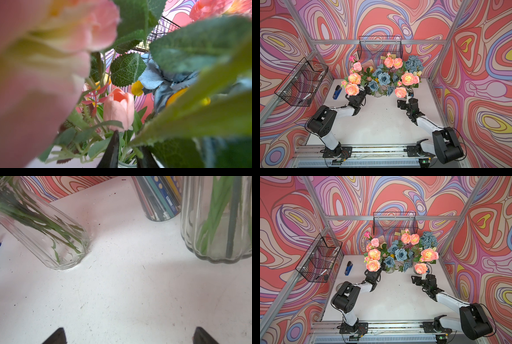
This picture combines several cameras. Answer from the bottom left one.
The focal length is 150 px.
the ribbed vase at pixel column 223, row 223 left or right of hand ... right
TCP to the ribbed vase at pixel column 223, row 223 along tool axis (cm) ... 8.6
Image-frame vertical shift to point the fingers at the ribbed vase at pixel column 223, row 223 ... up
